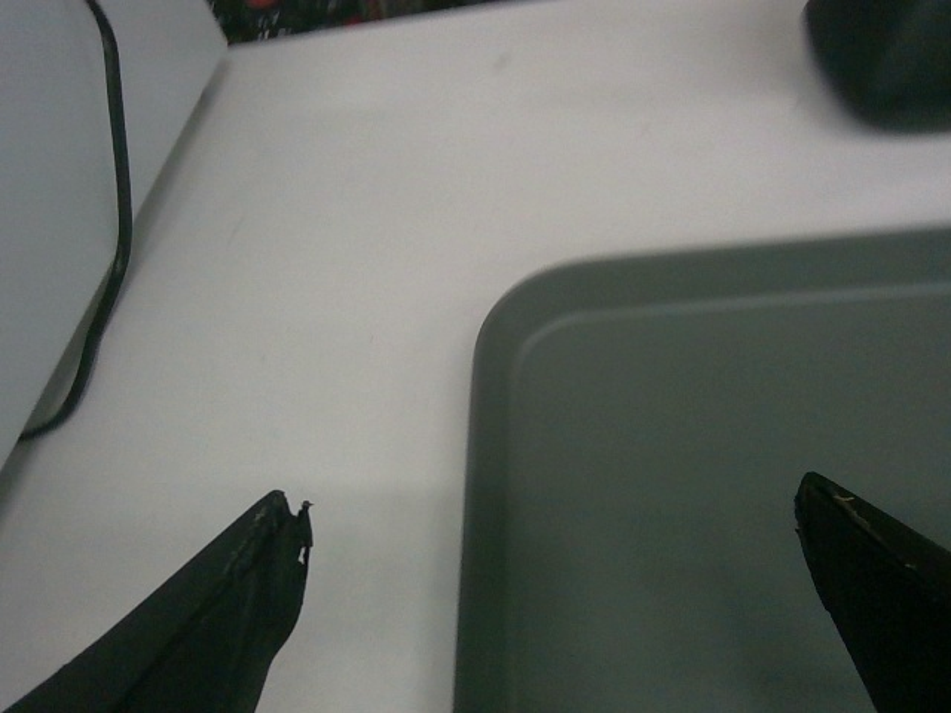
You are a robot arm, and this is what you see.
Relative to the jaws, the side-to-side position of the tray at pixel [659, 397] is 4 cm right.
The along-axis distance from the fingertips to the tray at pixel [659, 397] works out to 7 cm.
